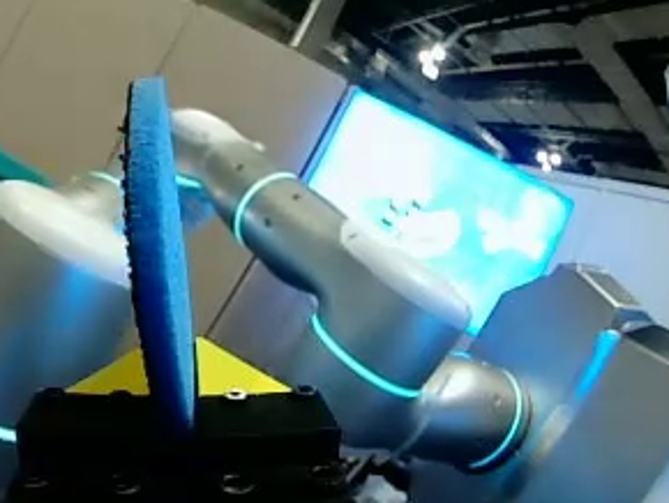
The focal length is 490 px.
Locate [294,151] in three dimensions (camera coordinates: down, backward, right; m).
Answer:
(-0.456, -2.195, -0.181)

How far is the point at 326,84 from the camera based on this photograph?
2.153m

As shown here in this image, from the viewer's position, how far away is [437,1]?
17.713 feet

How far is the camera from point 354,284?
0.403 m

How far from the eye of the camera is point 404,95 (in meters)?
7.280

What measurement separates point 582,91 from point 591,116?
0.360 meters

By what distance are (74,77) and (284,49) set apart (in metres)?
1.002

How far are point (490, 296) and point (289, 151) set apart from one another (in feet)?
3.609

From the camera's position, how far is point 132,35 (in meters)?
1.931

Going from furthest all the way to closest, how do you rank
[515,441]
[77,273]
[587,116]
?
1. [587,116]
2. [515,441]
3. [77,273]

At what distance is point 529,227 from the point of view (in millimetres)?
1822

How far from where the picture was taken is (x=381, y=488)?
94.11 inches

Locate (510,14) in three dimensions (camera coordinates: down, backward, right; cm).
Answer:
(-255.1, -502.2, 225.2)

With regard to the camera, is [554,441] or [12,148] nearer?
[554,441]

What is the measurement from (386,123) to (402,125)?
7.0cm

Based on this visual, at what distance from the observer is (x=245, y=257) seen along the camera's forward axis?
2244 millimetres

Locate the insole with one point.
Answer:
(160, 284)

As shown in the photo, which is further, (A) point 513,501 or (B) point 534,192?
(B) point 534,192
